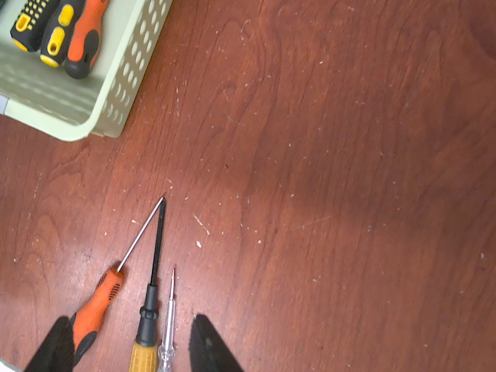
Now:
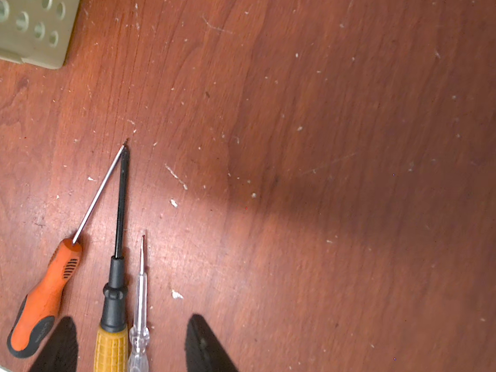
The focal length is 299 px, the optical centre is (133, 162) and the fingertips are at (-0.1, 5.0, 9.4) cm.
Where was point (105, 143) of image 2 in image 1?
[147, 194]
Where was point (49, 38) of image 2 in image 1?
[118, 118]
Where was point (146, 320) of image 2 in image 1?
[172, 340]
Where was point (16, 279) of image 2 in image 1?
[62, 301]
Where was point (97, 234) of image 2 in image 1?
[136, 266]
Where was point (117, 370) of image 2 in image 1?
out of view
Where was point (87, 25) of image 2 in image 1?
[140, 108]
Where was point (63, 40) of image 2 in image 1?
[124, 118]
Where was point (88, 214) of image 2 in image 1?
[131, 249]
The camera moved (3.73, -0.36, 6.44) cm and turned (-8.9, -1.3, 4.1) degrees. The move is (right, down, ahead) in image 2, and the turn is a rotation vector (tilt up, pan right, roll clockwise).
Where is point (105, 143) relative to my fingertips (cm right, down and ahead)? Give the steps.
Match in image 1: (147, 194)
Lens distortion: small
Corrected for the turn = (147, 194) rotated by (8.9, 1.3, -4.1) degrees = (154, 146)
Shift in x = 154 - 105 = 49 px
Pixels from centre = 154 - 133 = 21 px
Depth = (focal length · move right - pixels from centre · move ahead) / shift = (299 · 3.73 - 21 · 6.44) / 49 = (1115.27 - 135.24) / 49 = 980.03 / 49 = 20.0 cm
Right of the camera = (x - centre x) · depth / focal length = (105 - 133) · 20.0 / 299 = -1.9 cm
Down from the camera = (y - centre y) · depth / focal length = (143 - 162) · 20.0 / 299 = -1.3 cm
Offset = (right, down, depth) - fingertips = (-1.9, -1.3, 20.0) - (-0.1, 5.0, 9.4) = (-1.8, -6.3, 10.6) cm
Would the fingertips close on that exact spot? no
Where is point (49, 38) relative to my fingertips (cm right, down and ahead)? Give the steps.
Match in image 1: (118, 118)
Lens distortion: small
Corrected for the turn = (118, 118) rotated by (8.9, 1.3, -4.1) degrees = (119, 70)
Shift in x = 119 - 49 = 70 px
Pixels from centre = 119 - 133 = -14 px
Depth = (focal length · move right - pixels from centre · move ahead) / shift = (299 · 3.73 - (-14) · 6.44) / 70 = (1115.27 - (-90.16)) / 70 = 1205.43 / 70 = 17.2 cm
Right of the camera ≈ -4.8 cm
Down from the camera ≈ -6.7 cm
Offset = (right, down, depth) - fingertips = (-4.8, -6.7, 17.2) - (-0.1, 5.0, 9.4) = (-4.7, -11.7, 7.8) cm
Would the fingertips close on that exact spot? no
